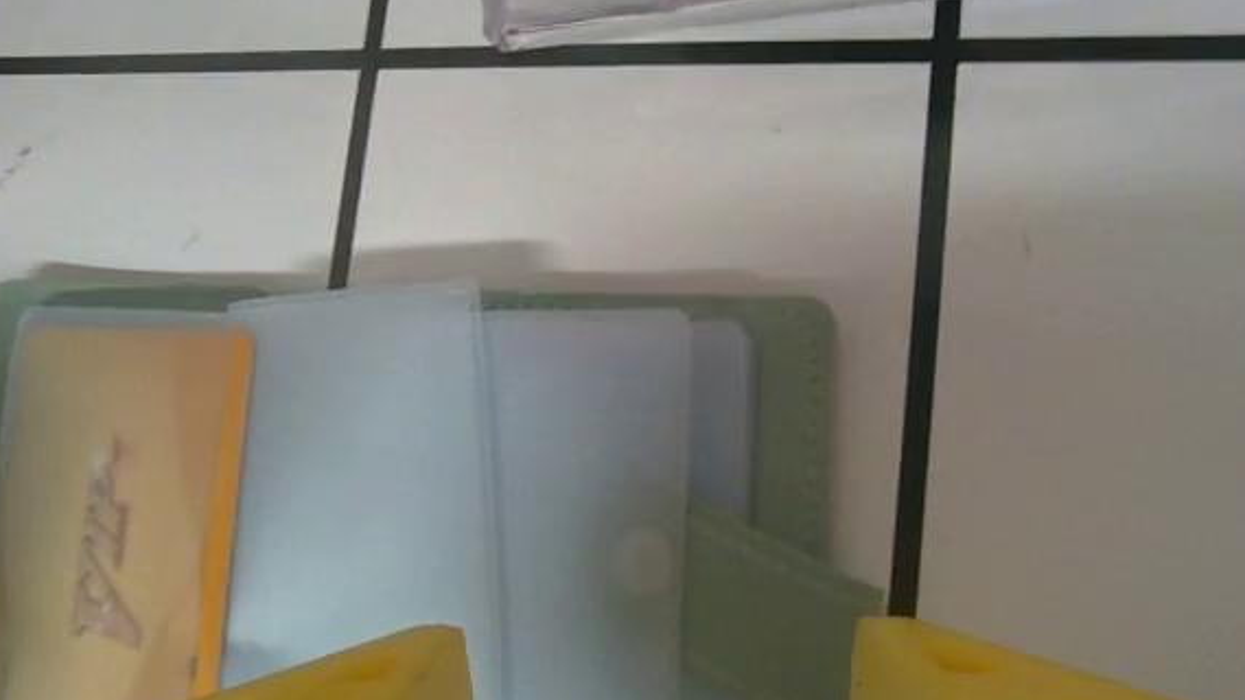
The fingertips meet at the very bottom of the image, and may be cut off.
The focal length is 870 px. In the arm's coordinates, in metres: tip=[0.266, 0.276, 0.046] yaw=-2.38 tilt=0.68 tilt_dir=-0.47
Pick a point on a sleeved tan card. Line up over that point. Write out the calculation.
Sleeved tan card: at (108, 537)
Going straight down, the gripper lands at: (721, 621)
Error right in the image ≈ -0.105 m
Error up in the image ≈ 0.013 m
Image right, in the arm's axes = (cos(yaw), sin(yaw)) = (cos(-2.38), sin(-2.38)) = (-0.724, -0.690)
Image up, in the arm's axes = (-sin(yaw), cos(yaw)) = (0.690, -0.724)
Move = error right × image right + error up × image up = -0.105 × (-0.724, -0.690) + 0.013 × (0.690, -0.724) = (0.085, 0.063) m
Goal = tip + move = (0.266, 0.276) + (0.085, 0.063) = (0.351, 0.339) m
Length of the move = √(0.085² + 0.063²) = 0.106 m
Lined up already (within 0.02 m)? 0.106 ≥ 0.02, so no
